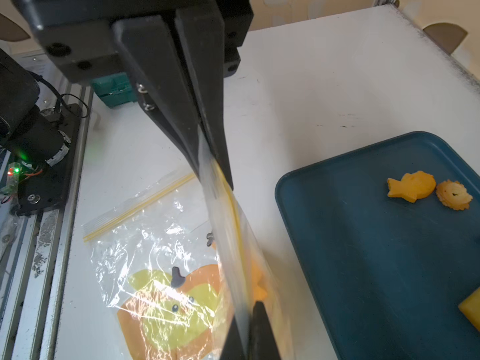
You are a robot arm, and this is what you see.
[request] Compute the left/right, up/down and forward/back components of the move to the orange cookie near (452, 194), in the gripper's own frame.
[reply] Right 10.4 inches, down 1.8 inches, forward 7.7 inches
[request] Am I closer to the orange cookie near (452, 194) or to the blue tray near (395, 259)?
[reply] The blue tray
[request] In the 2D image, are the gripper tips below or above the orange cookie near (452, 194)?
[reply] Below
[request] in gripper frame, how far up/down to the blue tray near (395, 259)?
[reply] Down 3.8 inches
